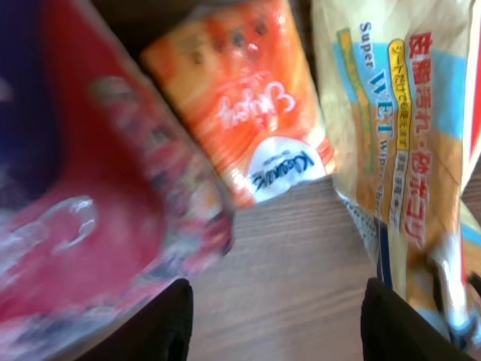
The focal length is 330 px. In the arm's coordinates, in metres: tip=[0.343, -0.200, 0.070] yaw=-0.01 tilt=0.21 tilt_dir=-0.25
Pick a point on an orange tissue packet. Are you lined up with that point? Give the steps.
Orange tissue packet: pixel (241, 110)
Spot straight below the gripper: (246, 204)
Error right in the picture ≈ 0.000 m
Error up in the picture ≈ 0.040 m
Picture right, in the arm's axes = (cos(yaw), sin(yaw)) = (cos(-0.01), sin(-0.01)) = (1.000, -0.010)
Picture up, in the arm's axes = (-sin(yaw), cos(yaw)) = (0.010, 1.000)
Move = error right × picture right + error up × picture up = 0.000 × (1.000, -0.010) + 0.040 × (0.010, 1.000) = (0.000, 0.040) m
Target = tip + move = (0.343, -0.200) + (0.000, 0.040) = (0.343, -0.160) m
Distance to move = √(0.000² + 0.040²) = 0.040 m
Lined up (within 0.02 m)? 0.040 ≥ 0.02, so no
